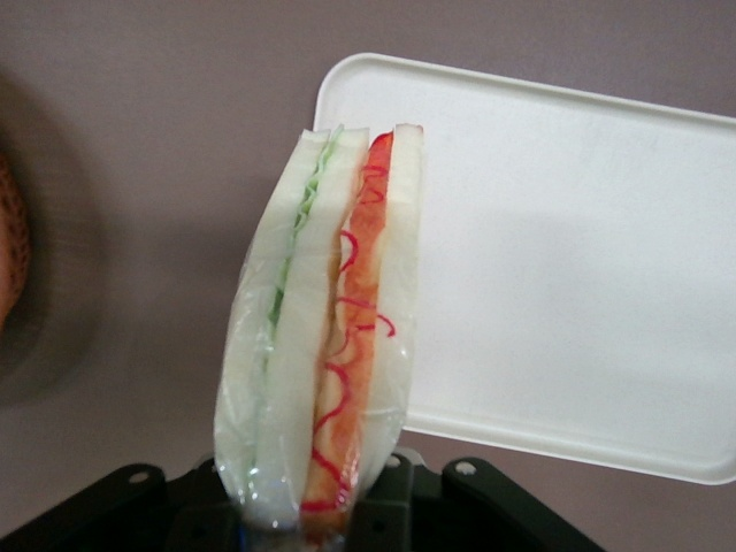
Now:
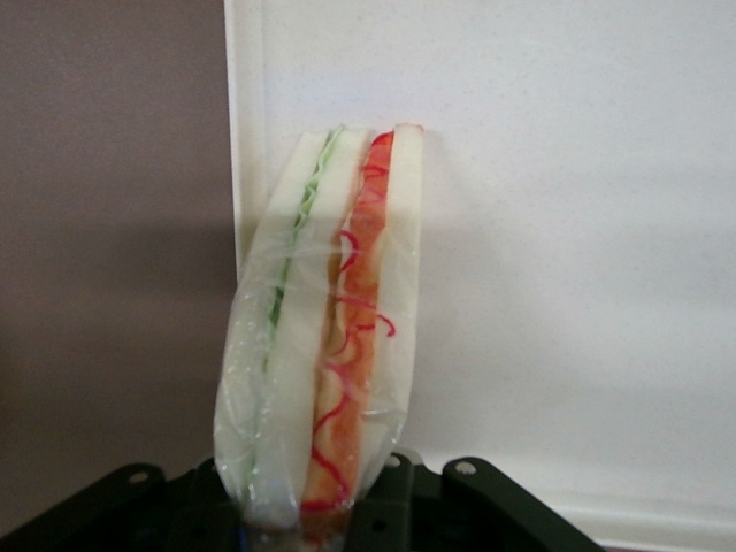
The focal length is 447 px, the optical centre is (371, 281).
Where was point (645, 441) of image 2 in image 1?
[513, 388]
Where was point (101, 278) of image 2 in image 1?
[205, 255]
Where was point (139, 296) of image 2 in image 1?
[227, 269]
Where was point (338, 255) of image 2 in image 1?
moved
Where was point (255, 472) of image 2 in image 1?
moved
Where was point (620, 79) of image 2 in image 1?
[515, 190]
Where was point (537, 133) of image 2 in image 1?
[471, 210]
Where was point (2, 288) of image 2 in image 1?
[138, 252]
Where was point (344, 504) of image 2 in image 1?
moved
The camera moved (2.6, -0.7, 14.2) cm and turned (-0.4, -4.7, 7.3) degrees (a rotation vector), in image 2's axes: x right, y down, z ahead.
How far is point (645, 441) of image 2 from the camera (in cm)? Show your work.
Match in image 1: (513, 388)
Lens distortion: small
Without the rotation = (513, 388) rotated by (0.4, 4.7, -7.3) degrees = (567, 366)
Shift in x = 567 - 645 = -78 px
Pixels from centre = 567 - 371 = 196 px
Depth = (focal length * move right - pixels from centre * move ahead) / shift = (447 * 2.6 - 196 * 14.2) / (-78) = (1162.2 - 2783.2) / (-78) = -1621 / (-78) = 20.8 cm
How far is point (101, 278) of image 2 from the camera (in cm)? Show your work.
Match in image 1: (205, 255)
Lens distortion: small
Without the rotation = (205, 255) rotated by (0.4, 4.7, -7.3) degrees = (243, 271)
Shift in x = 243 - 101 = 142 px
Pixels from centre = 243 - 371 = -128 px
Depth = (focal length * move right - pixels from centre * move ahead) / shift = (447 * 2.6 - (-128) * 14.2) / 142 = (1162.2 - (-1817.6)) / 142 = 2979.8 / 142 = 21.0 cm
